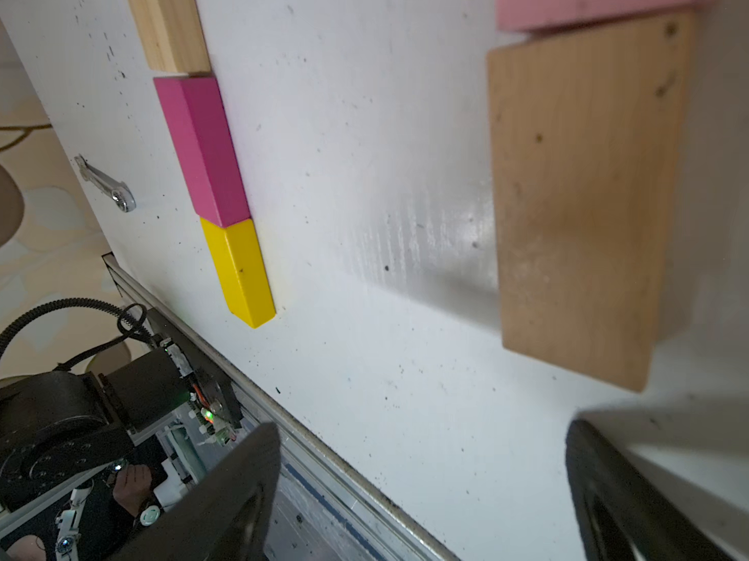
The arm's lateral step to align the jaws with the wood block at column 579, row 196 is 1.1 inches to the right.
In the wrist view, the vertical jog that puts the tool tip in line with the wood block at column 579, row 196 is 2.7 inches up.
